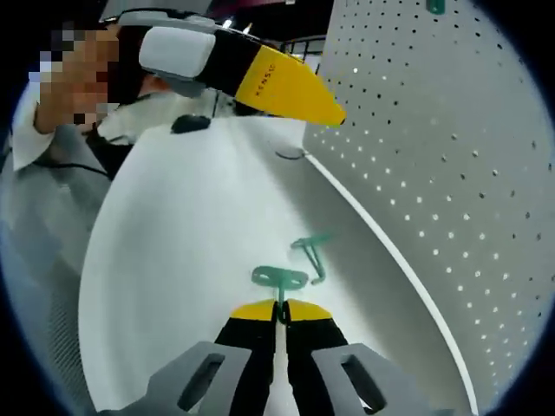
closer one? pixel (353, 290) / pixel (199, 204)
pixel (353, 290)

closer one? pixel (249, 123) / pixel (266, 154)
pixel (266, 154)

closer one? pixel (318, 215) / pixel (305, 321)
pixel (305, 321)

Please tell me the depth of pixel (173, 246) as seen from the camera.
15.5 cm

How far apart, point to point, are pixel (266, 154) and pixel (305, 321)?
29.0 cm

